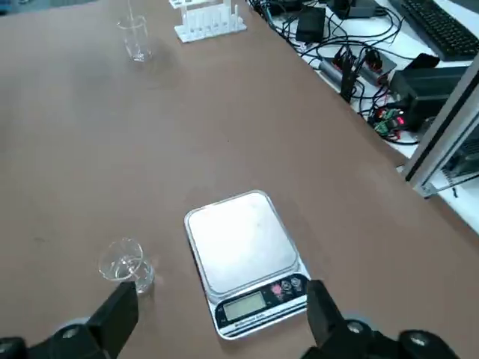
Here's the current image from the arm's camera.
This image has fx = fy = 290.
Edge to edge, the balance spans 14.4 cm.
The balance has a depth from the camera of 40.8 cm.
